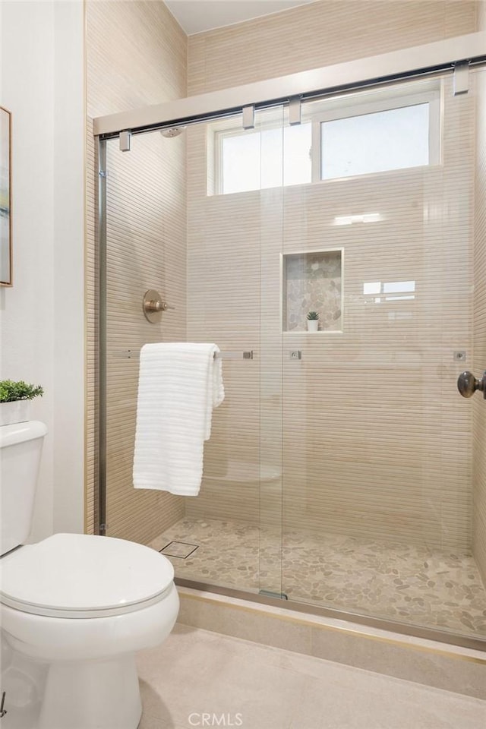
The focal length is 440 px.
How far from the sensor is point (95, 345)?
5.82 feet

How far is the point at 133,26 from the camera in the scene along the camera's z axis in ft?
6.55

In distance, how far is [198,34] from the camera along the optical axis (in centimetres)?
251

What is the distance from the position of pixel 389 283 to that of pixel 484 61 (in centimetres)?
70

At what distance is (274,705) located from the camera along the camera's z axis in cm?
123

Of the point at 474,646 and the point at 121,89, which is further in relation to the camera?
the point at 121,89

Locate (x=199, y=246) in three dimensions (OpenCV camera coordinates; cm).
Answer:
(-17, -46, 169)

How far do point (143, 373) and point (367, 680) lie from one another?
125cm

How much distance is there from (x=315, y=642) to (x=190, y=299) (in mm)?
1272

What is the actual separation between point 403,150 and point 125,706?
186 cm

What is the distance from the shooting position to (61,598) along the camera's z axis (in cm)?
98

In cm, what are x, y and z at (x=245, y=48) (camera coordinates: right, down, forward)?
(1, -174, 242)

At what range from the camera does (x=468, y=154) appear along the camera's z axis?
1.40m

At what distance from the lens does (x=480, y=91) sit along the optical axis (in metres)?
1.35

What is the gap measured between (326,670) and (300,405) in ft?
2.79

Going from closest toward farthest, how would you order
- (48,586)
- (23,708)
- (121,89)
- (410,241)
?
(48,586) → (23,708) → (410,241) → (121,89)

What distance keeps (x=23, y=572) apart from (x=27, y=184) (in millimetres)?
1308

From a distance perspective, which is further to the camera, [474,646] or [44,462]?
[44,462]

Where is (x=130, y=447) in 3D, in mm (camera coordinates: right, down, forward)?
(-449, 331, 1740)

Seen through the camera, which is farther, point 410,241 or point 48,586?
point 410,241

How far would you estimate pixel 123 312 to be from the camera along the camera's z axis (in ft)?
5.80

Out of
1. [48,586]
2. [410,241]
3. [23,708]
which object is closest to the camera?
[48,586]

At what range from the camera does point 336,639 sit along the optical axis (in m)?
1.41
